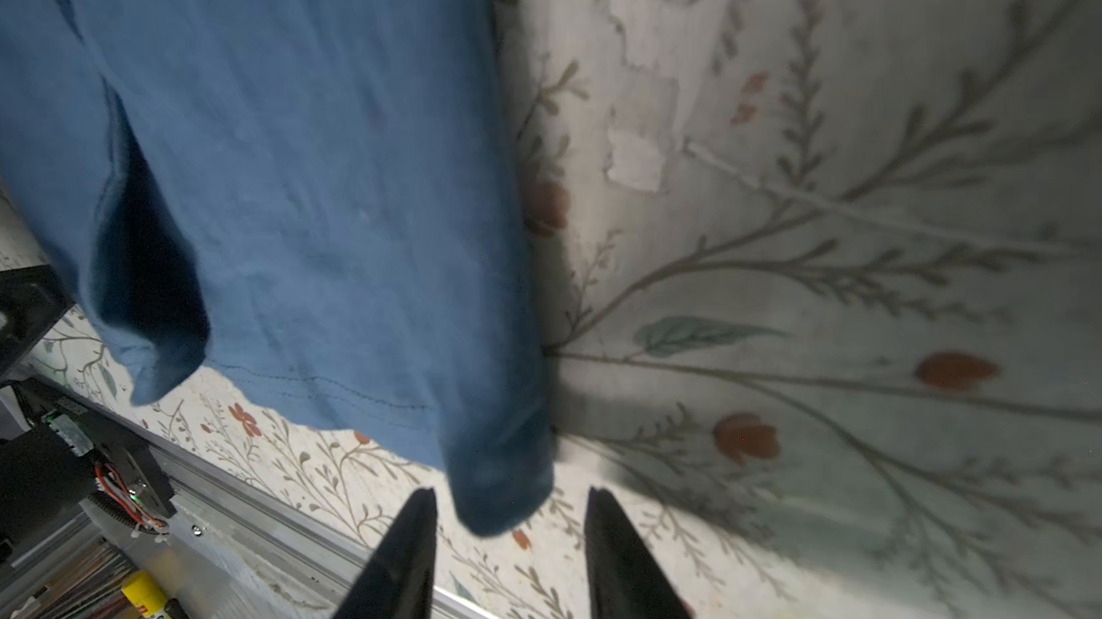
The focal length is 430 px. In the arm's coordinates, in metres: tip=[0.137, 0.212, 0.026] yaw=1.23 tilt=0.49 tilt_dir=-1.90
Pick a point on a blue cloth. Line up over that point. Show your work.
Blue cloth: pixel (220, 66)
Going straight down, the gripper lands at: (512, 507)
Gap right in the picture ~ -0.067 m
Gap up in the picture ~ 0.081 m
Picture right, in the arm's axes = (cos(yaw), sin(yaw)) = (cos(1.23), sin(1.23)) = (0.334, 0.942)
Picture up, in the arm's axes = (-sin(yaw), cos(yaw)) = (-0.942, 0.334)
Move = gap right * picture right + gap up * picture up = -0.067 * (0.334, 0.942) + 0.081 * (-0.942, 0.334) = (-0.099, -0.036) m
Goal = tip + move = (0.137, 0.212) + (-0.099, -0.036) = (0.038, 0.176) m
Length of the move = sqrt((-0.099)**2 + (-0.036)**2) = 0.105 m
Lined up before the move (within 0.02 m)? 0.105 >= 0.02, so no
